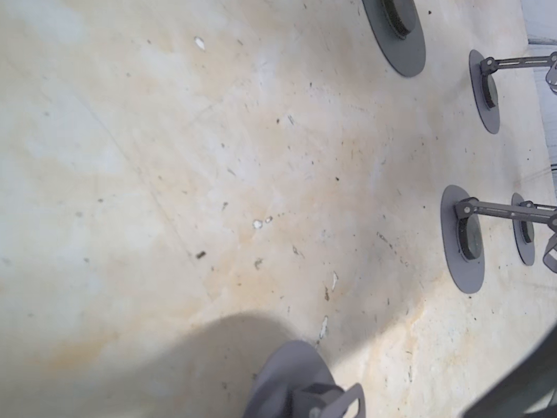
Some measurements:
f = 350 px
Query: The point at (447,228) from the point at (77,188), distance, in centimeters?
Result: 24.6 cm
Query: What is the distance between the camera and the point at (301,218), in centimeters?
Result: 15.9 cm
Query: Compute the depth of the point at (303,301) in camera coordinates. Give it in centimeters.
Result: 14.9 cm
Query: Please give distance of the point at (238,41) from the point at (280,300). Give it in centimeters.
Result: 10.1 cm
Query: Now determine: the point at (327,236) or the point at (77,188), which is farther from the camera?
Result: the point at (327,236)
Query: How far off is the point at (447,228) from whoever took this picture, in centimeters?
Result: 26.3 cm
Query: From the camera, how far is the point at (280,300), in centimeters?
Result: 14.0 cm
